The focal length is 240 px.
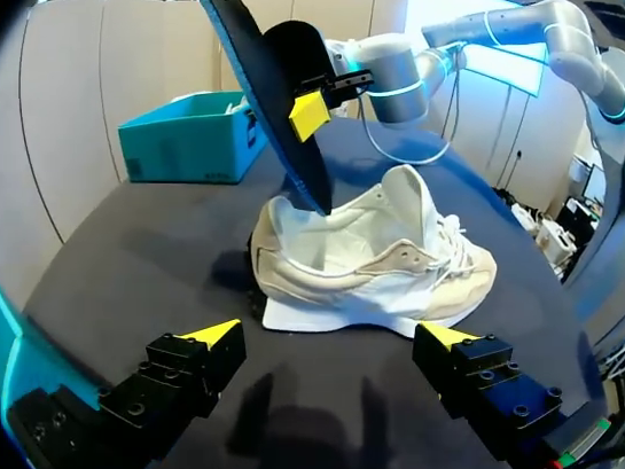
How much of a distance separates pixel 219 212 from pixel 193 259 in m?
0.108

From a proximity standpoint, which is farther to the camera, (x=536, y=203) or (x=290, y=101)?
(x=536, y=203)

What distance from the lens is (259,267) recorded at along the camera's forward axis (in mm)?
192

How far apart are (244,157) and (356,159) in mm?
272

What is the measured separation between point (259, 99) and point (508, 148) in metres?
2.599

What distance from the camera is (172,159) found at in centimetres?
41.8

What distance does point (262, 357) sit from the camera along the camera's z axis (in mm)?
206

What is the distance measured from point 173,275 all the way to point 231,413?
184mm

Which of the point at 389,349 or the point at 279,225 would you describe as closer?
the point at 279,225

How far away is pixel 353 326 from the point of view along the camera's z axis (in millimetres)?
237

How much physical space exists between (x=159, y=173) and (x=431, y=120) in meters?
2.173

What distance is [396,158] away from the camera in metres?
0.603

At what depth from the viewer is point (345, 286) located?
7.06 inches

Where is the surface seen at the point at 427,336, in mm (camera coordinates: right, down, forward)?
(47, 43, 86)

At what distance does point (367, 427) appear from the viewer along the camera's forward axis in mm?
155

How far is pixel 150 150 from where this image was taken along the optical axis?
1.323 ft

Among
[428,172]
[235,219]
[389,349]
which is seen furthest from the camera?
[428,172]

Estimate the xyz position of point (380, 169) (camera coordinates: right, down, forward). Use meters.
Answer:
(0.159, -0.156, 0.546)

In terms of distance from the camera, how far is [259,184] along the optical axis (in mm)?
454

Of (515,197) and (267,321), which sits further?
(515,197)

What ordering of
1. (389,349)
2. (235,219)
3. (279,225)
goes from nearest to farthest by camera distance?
1. (279,225)
2. (389,349)
3. (235,219)

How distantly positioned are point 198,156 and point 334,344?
1.309ft

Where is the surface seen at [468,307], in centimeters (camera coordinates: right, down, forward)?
(16.9, 8.2, 21.8)
